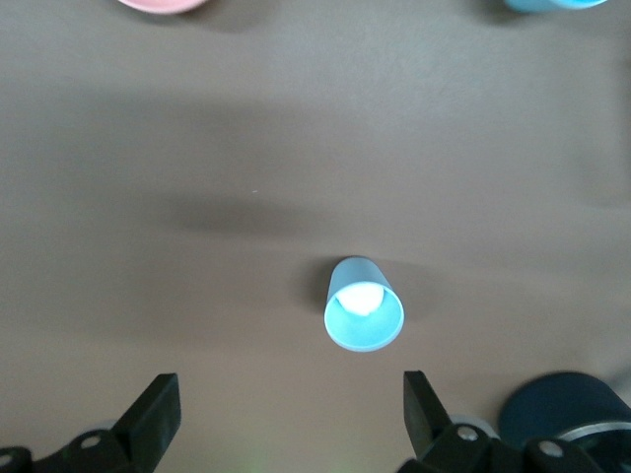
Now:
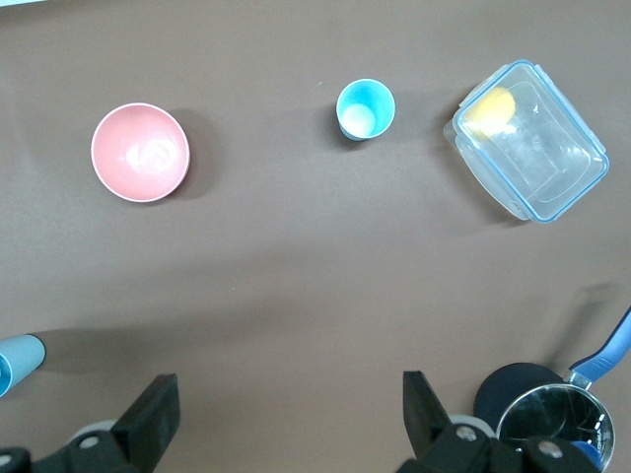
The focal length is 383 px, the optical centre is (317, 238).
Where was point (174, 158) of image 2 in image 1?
out of view
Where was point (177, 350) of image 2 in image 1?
[158, 252]
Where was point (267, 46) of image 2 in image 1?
out of view
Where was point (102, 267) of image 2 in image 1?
[59, 104]
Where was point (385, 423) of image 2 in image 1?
[397, 395]
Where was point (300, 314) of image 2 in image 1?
[337, 249]
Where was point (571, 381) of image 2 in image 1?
out of view
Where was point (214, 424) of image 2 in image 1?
[190, 348]
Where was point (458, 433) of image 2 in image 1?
on the gripper
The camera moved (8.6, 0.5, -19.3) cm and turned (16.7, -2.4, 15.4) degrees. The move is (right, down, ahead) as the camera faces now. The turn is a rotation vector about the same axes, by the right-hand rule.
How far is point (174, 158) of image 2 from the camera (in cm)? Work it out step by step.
Match in image 1: out of view, so can't triangulate
Depth ≈ 56.4 cm
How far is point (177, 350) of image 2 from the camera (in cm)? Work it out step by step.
Match in image 1: (158, 252)
Lens distortion: small
Corrected for the turn = (158, 252) rotated by (-16.7, 2.4, -15.4) degrees = (191, 409)
Disparity in y = 409 - 350 = 59 px
Pixels from centre = 409 - 238 = 171 px
Depth = (focal length * move down - pixels from centre * move ahead) / disparity = (383 * 0.5 - 171 * (-19.3)) / 59 = (191.5 - (-3300.3)) / 59 = 3491.8 / 59 = 59.2 cm
